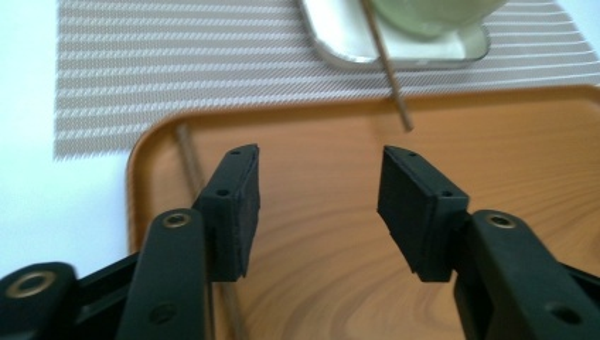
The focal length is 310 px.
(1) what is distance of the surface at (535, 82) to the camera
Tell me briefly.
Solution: Approximately 26.3 cm.
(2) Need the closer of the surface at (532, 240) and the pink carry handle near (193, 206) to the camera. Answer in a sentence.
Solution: The camera can't see the pink carry handle from here.
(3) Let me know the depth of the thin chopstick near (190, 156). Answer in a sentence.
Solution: I'd say 15.6 cm.
